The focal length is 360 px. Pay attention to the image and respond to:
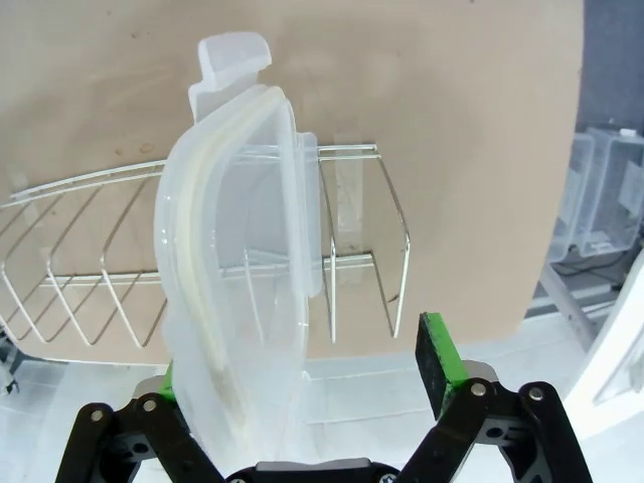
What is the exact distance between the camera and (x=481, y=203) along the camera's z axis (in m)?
0.26

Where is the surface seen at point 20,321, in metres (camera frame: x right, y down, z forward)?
(-0.340, 0.082, 0.308)

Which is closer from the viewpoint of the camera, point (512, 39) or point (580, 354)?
point (512, 39)

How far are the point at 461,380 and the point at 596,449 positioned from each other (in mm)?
1517

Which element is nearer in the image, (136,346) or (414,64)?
(414,64)

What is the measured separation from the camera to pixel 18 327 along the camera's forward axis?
0.31 m

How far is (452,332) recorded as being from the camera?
33.5cm

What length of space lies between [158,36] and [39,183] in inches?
5.99

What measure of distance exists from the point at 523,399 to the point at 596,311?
208.3cm

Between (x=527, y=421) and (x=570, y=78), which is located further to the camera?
(x=570, y=78)

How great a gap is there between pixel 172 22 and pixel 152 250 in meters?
0.17

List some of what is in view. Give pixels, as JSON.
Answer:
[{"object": "lid", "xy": [242, 261]}]

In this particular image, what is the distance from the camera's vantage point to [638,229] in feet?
4.23

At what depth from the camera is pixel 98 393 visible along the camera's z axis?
137.9cm

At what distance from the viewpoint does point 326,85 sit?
0.21m

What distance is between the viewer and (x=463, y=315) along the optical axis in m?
0.32

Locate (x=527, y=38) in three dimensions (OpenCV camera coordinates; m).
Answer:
(0.138, -0.140, 0.189)

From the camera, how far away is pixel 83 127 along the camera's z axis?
0.679ft
